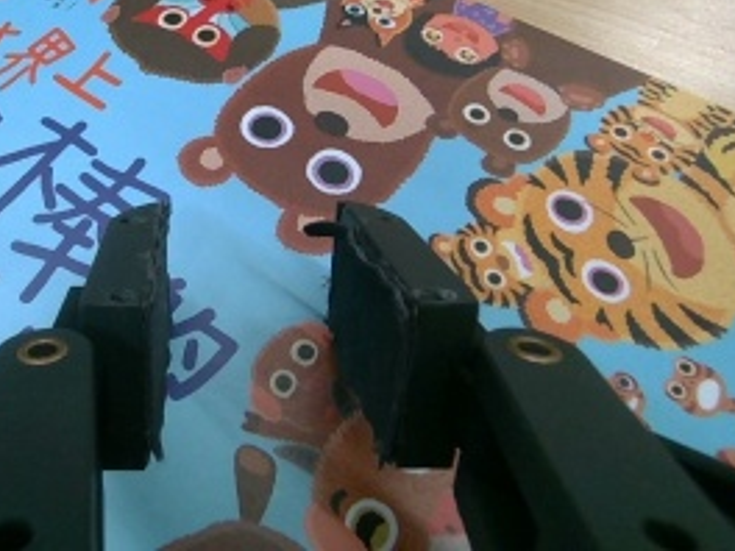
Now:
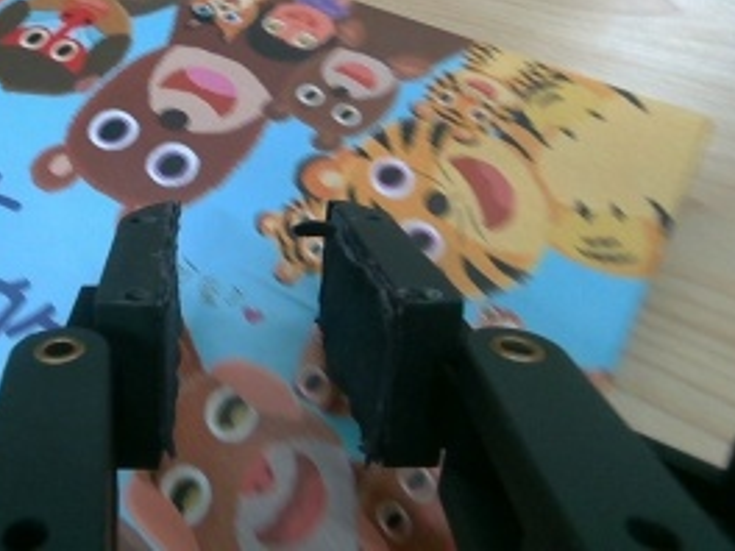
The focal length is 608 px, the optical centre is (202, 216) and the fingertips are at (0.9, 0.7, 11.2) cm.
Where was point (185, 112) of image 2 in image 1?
[342, 117]
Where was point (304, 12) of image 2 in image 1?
[464, 25]
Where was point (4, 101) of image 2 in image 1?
[143, 82]
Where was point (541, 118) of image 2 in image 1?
[725, 164]
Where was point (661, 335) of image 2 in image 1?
out of view
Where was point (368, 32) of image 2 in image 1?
[534, 54]
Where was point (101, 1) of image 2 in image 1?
out of view
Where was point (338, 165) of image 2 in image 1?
[511, 192]
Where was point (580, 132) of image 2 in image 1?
out of view
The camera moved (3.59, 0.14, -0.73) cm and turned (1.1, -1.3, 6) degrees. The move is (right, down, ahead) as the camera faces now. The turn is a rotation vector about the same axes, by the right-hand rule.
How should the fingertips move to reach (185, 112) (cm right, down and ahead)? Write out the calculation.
Same point in image 1: (342, 117)
Lens distortion: small
Without the rotation = (342, 117) rotated by (-1.1, 1.3, -6) degrees = (346, 114)
Disparity in x = 346 − 185 = 161 px
Pixels from centre = 346 − 202 = 144 px
Depth = (focal length × move right − pixels from centre × move ahead) ÷ disparity = (608 × 3.59 − 144 × (-0.73)) ÷ 161 = (2182.72 − (-105.12)) ÷ 161 = 2287.84 ÷ 161 = 14.2 cm
Right of the camera = (x − centre x) × depth ÷ focal length = (185 − 202) × 14.2 ÷ 608 = -0.4 cm
Down from the camera = (y − centre y) × depth ÷ focal length = (112 − 216) × 14.2 ÷ 608 = -2.4 cm
Offset = (right, down, depth) − fingertips = (-0.4, -2.4, 14.2) − (0.9, 0.7, 11.2) = (-1.3, -3.1, 3.0) cm
Would closing now pinch that exact spot? no
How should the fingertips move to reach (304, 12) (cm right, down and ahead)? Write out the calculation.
Same point in image 1: (464, 25)
Lens distortion: small
Without the rotation = (464, 25) rotated by (-1.1, 1.3, -6) degrees = (458, 9)
Disparity in x = 458 − 304 = 154 px
Pixels from centre = 458 − 202 = 256 px
Depth = (focal length × move right − pixels from centre × move ahead) ÷ disparity = (608 × 3.59 − 256 × (-0.73)) ÷ 154 = (2182.72 − (-186.88)) ÷ 154 = 2369.6 ÷ 154 = 15.4 cm
Right of the camera = (x − centre x) × depth ÷ focal length = (304 − 202) × 15.4 ÷ 608 = 2.6 cm
Down from the camera = (y − centre y) × depth ÷ focal length = (12 − 216) × 15.4 ÷ 608 = -5.2 cm
Offset = (right, down, depth) − fingertips = (2.6, -5.2, 15.4) − (0.9, 0.7, 11.2) = (1.7, -5.9, 4.2) cm
Would closing now pinch that exact spot? no
